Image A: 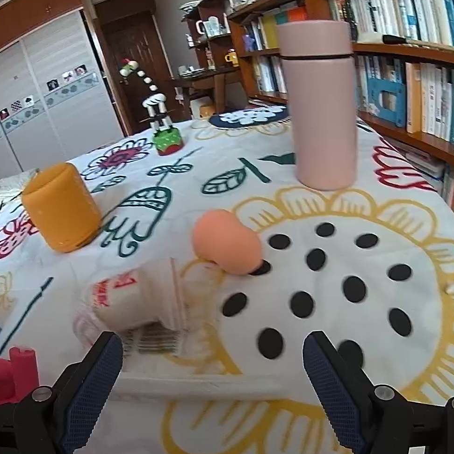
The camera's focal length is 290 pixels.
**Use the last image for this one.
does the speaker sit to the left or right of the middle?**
Left

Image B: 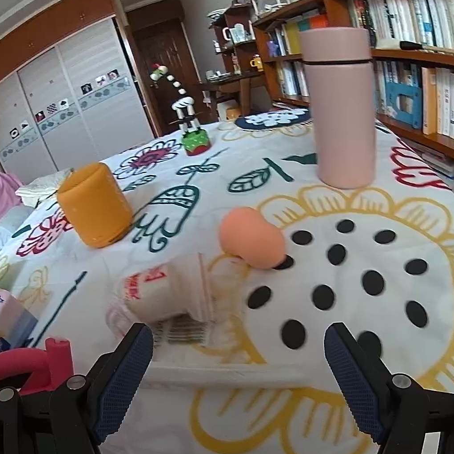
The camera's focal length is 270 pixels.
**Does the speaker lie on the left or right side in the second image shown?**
Left

